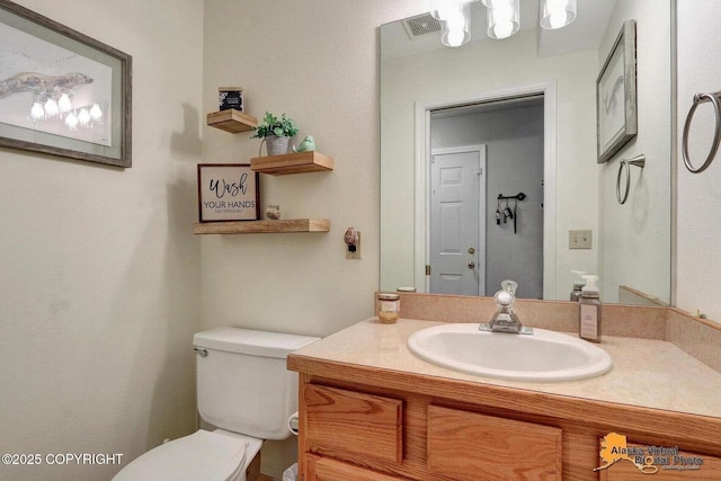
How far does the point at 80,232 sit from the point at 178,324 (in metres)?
0.60

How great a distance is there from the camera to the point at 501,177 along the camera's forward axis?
124 cm

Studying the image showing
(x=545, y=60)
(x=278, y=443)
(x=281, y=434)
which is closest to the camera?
(x=545, y=60)

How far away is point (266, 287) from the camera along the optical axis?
1669 mm

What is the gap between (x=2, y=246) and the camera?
114 centimetres

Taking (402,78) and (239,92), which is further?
(239,92)

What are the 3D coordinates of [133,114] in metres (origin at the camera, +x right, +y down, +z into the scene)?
(-0.95, -0.53, 1.50)

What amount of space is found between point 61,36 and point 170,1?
1.92ft

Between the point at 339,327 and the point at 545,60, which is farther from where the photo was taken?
the point at 339,327

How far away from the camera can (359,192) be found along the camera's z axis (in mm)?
1465

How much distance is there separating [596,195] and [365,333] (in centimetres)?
85

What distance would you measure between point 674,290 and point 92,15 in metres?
2.18

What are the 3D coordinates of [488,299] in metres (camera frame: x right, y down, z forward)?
(0.44, 0.20, 1.24)

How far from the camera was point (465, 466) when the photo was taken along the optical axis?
0.73 m

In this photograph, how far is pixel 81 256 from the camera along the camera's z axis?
1334 mm

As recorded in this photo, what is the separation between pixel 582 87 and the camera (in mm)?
1129

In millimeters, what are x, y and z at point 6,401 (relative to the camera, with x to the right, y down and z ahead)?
(-1122, 510, 1135)

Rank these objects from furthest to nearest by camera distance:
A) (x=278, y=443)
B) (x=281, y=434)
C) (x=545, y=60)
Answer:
(x=278, y=443), (x=281, y=434), (x=545, y=60)

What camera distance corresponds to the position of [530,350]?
3.37 ft

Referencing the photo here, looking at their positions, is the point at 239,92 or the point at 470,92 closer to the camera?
the point at 470,92

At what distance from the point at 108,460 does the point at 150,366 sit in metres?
0.36

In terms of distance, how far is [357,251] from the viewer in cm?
146

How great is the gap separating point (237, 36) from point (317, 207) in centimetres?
97
